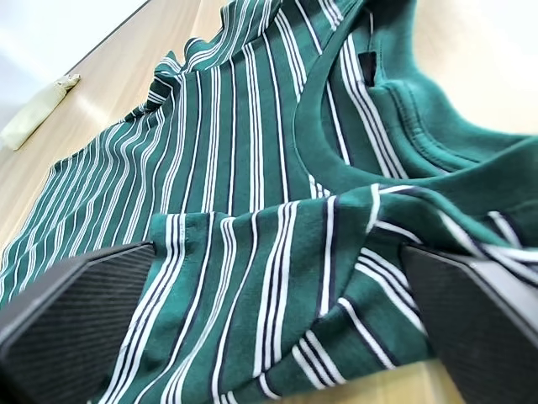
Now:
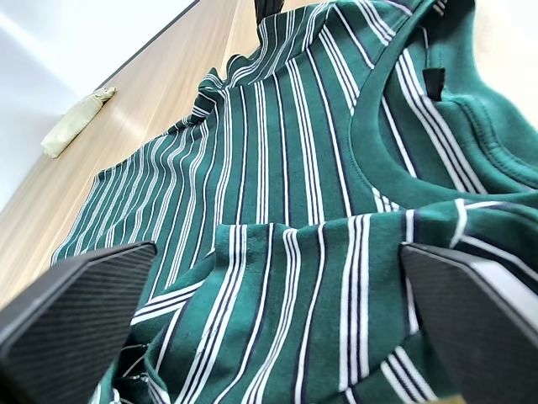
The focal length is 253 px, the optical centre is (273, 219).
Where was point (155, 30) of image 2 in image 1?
[124, 15]
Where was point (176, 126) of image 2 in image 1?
[133, 113]
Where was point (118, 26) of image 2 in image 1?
[84, 10]
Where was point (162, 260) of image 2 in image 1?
hidden
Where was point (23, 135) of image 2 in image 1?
out of view
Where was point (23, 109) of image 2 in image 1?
out of view
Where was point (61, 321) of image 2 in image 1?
on the gripper
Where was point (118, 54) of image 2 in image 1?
[85, 39]
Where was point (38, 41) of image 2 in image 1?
out of view
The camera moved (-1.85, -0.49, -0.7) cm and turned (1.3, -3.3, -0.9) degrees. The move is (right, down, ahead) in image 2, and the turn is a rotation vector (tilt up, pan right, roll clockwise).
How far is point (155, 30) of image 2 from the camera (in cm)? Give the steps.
In image 1: (124, 15)
Lens distortion: small
With the camera's turn undone = (124, 15) rotated by (-1.3, 3.3, 0.9) degrees = (148, 28)
Shift in x = 148 - 155 = -7 px, too small to triangulate
Estimated depth ≈ 70.0 cm
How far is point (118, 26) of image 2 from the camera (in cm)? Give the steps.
In image 1: (84, 10)
Lens distortion: small
With the camera's turn undone = (84, 10) rotated by (-1.3, 3.3, 0.9) degrees = (112, 25)
Shift in x = 112 - 118 = -6 px, too small to triangulate
Estimated depth ≈ 68.9 cm
